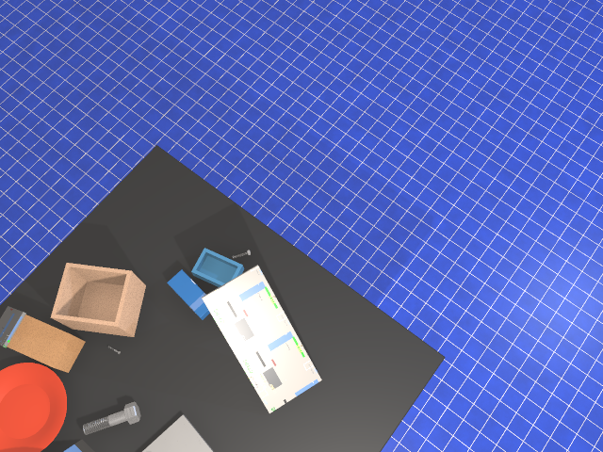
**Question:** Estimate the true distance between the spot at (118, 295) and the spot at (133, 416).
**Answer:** 24 centimeters

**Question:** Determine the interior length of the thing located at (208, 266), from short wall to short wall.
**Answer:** 7 centimeters

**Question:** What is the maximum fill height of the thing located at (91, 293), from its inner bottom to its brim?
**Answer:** 9 centimeters

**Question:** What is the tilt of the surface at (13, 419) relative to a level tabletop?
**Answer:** 0°

